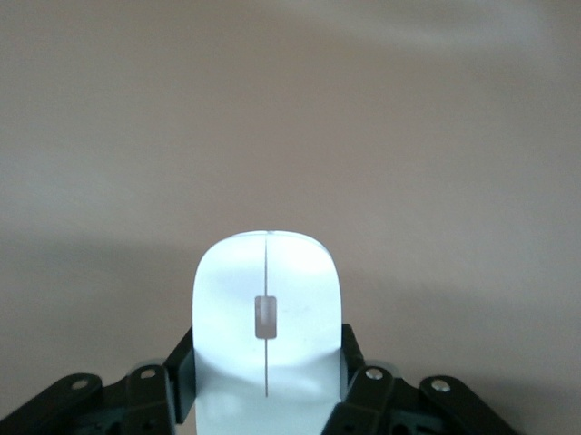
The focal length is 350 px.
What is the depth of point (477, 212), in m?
0.343
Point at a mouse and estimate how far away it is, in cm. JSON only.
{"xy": [267, 298], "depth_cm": 13.3}
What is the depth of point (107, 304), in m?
0.313
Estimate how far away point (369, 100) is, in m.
0.345
